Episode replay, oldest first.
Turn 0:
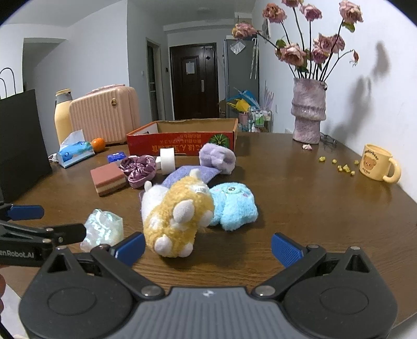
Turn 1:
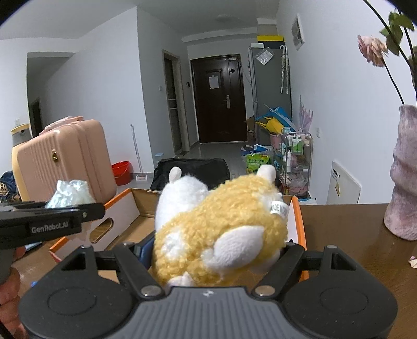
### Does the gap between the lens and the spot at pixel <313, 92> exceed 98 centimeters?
Yes

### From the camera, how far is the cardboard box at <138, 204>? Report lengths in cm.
40.6 centimeters

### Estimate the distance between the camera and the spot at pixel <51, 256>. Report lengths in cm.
28.8 centimeters

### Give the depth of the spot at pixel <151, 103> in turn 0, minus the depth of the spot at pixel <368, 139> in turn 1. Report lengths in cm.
285.8 centimeters

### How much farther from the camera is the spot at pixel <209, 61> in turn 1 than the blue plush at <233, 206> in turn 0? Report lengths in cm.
356.1 centimeters

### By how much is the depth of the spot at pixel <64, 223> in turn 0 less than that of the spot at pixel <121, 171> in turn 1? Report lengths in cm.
252.2 centimeters

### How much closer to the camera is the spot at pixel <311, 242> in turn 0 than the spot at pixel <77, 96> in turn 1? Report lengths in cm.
222.9 centimeters

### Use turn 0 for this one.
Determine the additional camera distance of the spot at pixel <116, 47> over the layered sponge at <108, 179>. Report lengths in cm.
178.0 centimeters

